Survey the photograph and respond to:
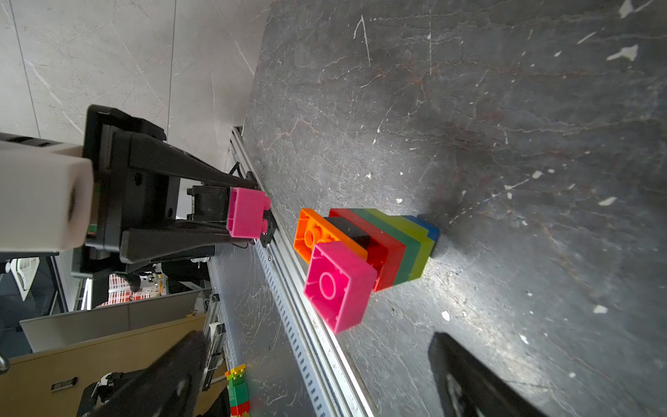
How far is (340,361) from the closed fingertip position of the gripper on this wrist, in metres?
0.290

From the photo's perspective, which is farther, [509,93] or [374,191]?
[374,191]

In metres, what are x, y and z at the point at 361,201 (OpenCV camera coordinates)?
(0.052, -0.010, 0.307)

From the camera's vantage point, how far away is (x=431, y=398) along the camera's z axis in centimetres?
23.1

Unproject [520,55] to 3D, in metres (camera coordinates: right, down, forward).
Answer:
(0.151, -0.108, 0.176)

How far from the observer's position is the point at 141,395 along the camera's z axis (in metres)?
0.059

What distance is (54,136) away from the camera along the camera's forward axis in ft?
1.840

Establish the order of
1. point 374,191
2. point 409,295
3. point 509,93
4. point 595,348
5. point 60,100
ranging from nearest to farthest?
point 595,348 → point 509,93 → point 409,295 → point 374,191 → point 60,100

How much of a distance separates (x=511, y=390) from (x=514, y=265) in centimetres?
15.1

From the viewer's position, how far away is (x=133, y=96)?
0.584 meters

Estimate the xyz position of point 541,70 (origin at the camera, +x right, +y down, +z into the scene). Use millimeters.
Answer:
(158, -92, 167)

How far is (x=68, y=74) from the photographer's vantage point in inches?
20.07

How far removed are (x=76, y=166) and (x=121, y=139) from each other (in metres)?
0.063

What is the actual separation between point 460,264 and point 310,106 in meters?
0.318

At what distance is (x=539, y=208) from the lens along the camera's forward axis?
0.168 metres

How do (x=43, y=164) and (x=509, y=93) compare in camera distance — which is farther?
(x=509, y=93)

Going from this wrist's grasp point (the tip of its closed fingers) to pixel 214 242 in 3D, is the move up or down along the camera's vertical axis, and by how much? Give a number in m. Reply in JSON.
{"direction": "up", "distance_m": 0.028}

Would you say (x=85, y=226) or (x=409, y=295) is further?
(x=409, y=295)

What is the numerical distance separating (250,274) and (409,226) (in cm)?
52.4

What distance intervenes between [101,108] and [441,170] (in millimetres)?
266

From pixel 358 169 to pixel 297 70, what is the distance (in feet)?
0.810

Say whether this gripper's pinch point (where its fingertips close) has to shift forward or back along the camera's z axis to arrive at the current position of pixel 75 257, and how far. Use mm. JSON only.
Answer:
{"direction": "forward", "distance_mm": 54}

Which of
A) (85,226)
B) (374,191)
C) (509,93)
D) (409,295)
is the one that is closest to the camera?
(85,226)

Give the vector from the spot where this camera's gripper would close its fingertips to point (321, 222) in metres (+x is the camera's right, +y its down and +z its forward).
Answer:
(0.000, -0.042, 0.072)

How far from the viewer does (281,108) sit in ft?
1.592

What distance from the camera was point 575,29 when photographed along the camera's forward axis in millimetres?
154

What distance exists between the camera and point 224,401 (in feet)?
2.801
